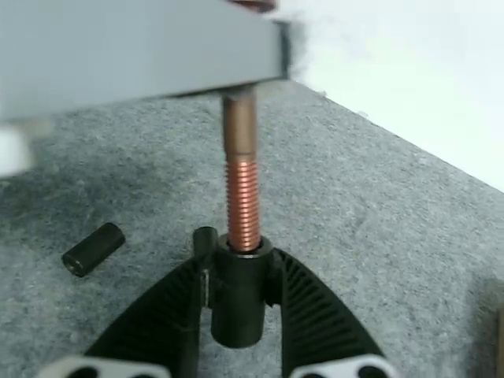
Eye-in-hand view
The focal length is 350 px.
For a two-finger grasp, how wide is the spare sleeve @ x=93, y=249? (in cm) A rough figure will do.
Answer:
About 2 centimeters.
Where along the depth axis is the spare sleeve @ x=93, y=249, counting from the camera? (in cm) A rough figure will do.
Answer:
Roughly 22 centimeters from the viewpoint.
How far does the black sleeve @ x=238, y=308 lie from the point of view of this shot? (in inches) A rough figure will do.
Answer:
About 5 inches.
